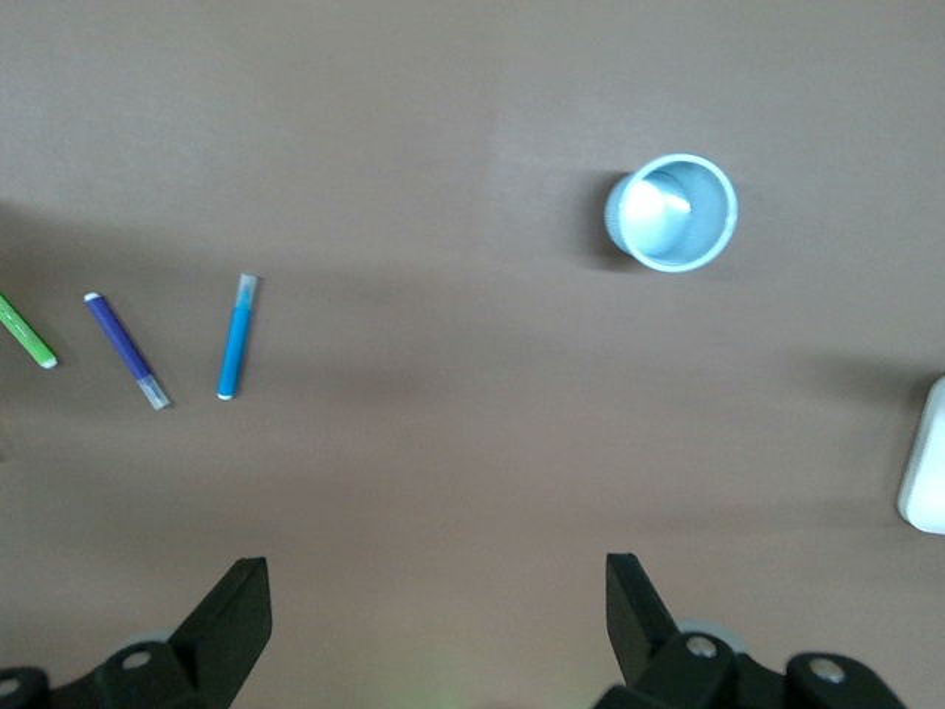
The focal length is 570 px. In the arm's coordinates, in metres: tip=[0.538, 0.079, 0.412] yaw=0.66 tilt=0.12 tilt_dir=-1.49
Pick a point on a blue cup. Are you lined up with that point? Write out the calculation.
Blue cup: at (671, 213)
Where the gripper would land: (488, 328)
Error right in the image ≈ 0.169 m
Error up in the image ≈ 0.108 m
Image right, in the arm's axes = (cos(yaw), sin(yaw)) = (cos(0.66), sin(0.66)) = (0.790, 0.613)
Image up, in the arm's axes = (-sin(yaw), cos(yaw)) = (-0.613, 0.790)
Move = error right * image right + error up * image up = 0.169 * (0.790, 0.613) + 0.108 * (-0.613, 0.790) = (0.067, 0.189) m
New position = tip + move = (0.538, 0.079) + (0.067, 0.189) = (0.605, 0.268) m
Length of the move = sqrt(0.067^2 + 0.189^2) = 0.201 m
Lined up (within 0.02 m)? 0.201 >= 0.02, so no
